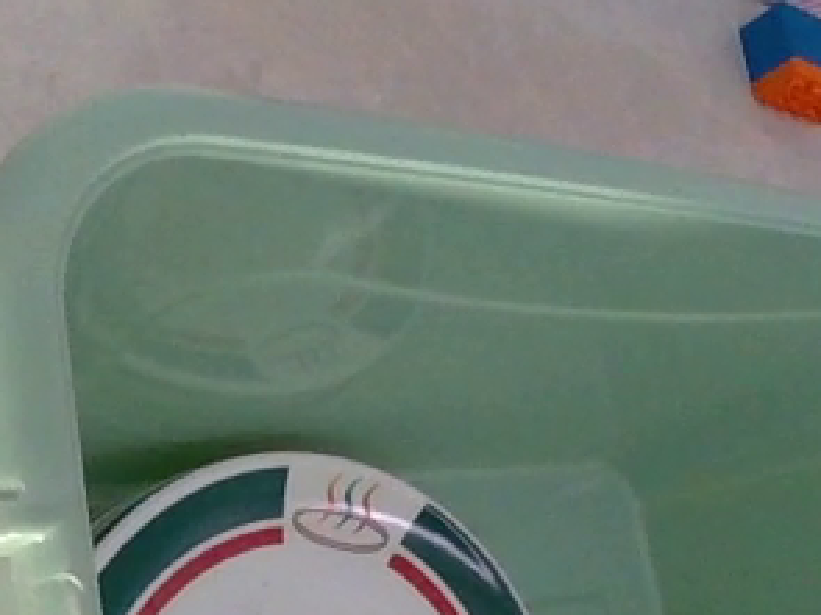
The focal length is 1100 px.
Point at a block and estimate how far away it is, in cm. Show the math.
Pixel: (800, 59)
Opposite edges: (788, 7), (811, 121)
Apparent size = √((811 − 788)² + (121 − 7)²) = 116 px
True size ≈ 6.9 cm
Distance = focal length × true size / apparent size = 1100 × 6.9 / 116 = 65.4 cm
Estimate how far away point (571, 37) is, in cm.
56.5
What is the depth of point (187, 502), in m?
0.318
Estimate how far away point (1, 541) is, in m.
0.153
